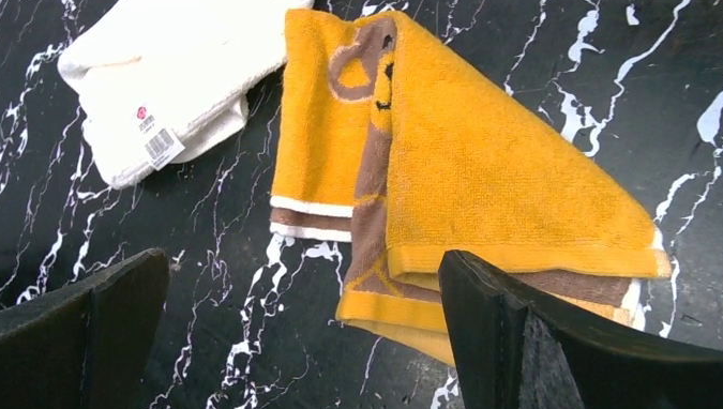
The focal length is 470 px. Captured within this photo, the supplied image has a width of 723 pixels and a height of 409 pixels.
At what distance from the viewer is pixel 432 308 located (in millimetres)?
242

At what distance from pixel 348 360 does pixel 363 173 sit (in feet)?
0.361

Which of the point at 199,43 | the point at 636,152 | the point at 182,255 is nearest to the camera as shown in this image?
the point at 636,152

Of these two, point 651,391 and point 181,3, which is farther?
point 181,3

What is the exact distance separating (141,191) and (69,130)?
111 mm

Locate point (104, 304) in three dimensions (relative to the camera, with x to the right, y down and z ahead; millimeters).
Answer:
(-58, 23, 100)

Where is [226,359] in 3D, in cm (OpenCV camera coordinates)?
(-9.0, 10.3, 30.2)

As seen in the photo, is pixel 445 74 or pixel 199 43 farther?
pixel 199 43

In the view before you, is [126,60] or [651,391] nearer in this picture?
[651,391]

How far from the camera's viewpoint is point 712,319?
0.218 m

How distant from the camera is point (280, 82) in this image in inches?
12.49

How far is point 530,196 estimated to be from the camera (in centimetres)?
22.4

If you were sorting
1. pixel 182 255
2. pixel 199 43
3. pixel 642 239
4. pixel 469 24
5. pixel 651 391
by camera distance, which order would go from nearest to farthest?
1. pixel 651 391
2. pixel 642 239
3. pixel 469 24
4. pixel 199 43
5. pixel 182 255

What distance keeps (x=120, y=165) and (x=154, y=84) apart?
6.3cm

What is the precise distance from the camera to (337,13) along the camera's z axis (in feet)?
1.010

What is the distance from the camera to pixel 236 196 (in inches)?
12.49

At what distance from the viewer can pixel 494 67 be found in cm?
26.7

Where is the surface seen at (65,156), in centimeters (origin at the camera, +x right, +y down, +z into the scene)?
(-25.9, -4.2, 38.6)

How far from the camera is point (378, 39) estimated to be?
27.2cm

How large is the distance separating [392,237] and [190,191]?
17.5cm

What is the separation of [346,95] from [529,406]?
0.220 meters

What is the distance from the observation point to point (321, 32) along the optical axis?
0.278 meters

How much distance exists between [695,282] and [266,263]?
0.229 meters
